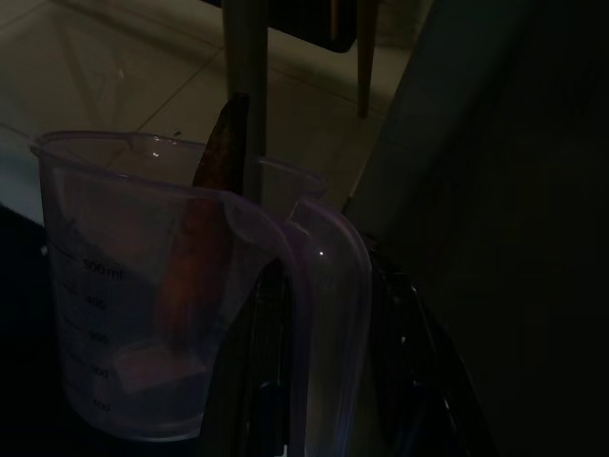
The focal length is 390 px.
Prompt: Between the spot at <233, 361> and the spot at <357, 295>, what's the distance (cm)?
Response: 3

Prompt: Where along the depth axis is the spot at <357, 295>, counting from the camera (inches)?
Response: 4

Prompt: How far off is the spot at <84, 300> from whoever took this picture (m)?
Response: 0.12

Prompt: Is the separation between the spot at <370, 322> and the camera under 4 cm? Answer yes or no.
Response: No.

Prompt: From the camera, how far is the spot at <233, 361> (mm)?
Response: 70

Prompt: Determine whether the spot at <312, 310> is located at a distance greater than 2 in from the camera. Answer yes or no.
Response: Yes.

